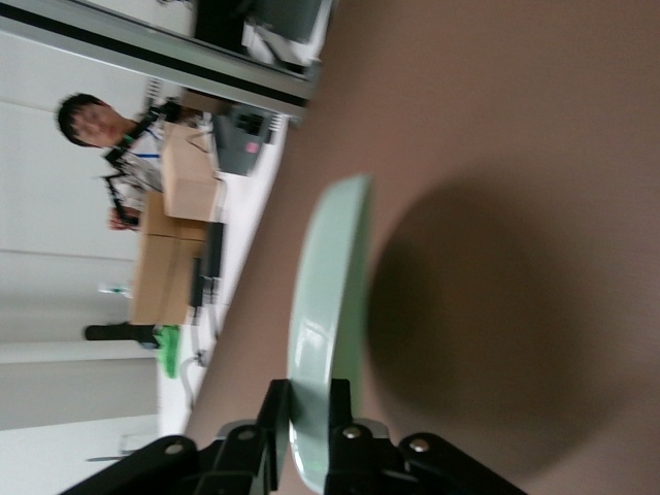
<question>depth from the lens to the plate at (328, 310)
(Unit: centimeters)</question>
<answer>15.9</answer>
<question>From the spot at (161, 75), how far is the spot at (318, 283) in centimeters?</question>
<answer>29.2</answer>
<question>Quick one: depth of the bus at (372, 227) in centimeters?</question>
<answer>No bus in view</answer>
